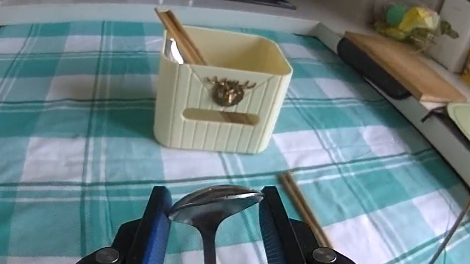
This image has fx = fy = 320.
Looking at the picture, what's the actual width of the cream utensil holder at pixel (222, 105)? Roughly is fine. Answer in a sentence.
The true width of the cream utensil holder at pixel (222, 105) is 15 centimeters.
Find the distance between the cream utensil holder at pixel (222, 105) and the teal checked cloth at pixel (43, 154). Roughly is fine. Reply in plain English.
Straight-line distance, the cream utensil holder at pixel (222, 105) to the teal checked cloth at pixel (43, 154): 23 centimeters.
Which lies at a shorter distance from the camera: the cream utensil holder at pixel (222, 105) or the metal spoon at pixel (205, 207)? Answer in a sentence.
Of the metal spoon at pixel (205, 207) and the cream utensil holder at pixel (222, 105), the one nearer the lens is the metal spoon.
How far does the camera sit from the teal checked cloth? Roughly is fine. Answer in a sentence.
The distance from the camera to the teal checked cloth is 36 centimeters.
